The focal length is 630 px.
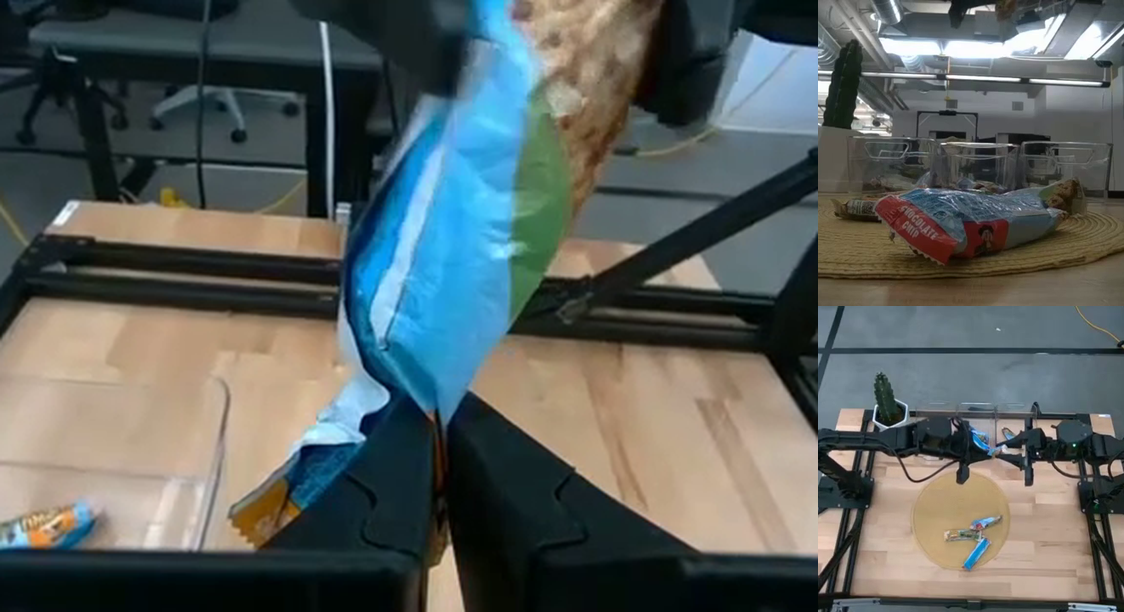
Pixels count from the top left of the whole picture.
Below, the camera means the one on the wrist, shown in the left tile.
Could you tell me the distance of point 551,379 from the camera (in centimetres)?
58.1

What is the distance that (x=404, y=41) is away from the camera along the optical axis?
0.356 feet

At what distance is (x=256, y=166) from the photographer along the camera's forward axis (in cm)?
261.7

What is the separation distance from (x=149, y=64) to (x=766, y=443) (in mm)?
789

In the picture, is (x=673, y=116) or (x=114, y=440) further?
(x=114, y=440)

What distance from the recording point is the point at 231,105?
297.5cm

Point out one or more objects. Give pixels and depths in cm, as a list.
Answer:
- orange-and-blue bar (18,530): 37.2 cm

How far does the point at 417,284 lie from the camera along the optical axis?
3.80 inches

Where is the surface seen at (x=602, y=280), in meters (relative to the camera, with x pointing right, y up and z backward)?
(0.176, 0.024, -0.601)

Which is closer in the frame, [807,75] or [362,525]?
[362,525]

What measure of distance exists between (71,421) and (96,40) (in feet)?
1.749

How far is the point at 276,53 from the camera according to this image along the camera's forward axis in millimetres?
773

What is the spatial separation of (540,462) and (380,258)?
0.132ft

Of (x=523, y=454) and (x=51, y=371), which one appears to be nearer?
(x=523, y=454)

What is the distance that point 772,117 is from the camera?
10.415 ft

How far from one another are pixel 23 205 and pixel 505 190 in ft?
8.614

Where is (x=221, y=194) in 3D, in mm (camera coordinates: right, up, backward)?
(-738, 440, -2428)

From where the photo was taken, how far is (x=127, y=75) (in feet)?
2.588
